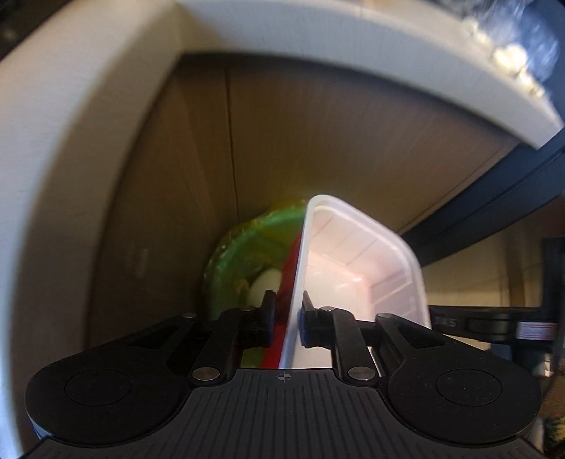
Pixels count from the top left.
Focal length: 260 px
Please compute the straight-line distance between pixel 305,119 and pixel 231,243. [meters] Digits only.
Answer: 0.23
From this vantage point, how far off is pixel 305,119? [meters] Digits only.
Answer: 0.27
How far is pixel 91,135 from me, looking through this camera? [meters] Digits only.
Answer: 0.09
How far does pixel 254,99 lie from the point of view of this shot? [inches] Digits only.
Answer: 10
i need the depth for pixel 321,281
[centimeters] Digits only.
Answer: 20
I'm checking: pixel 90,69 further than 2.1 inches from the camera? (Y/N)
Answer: Y
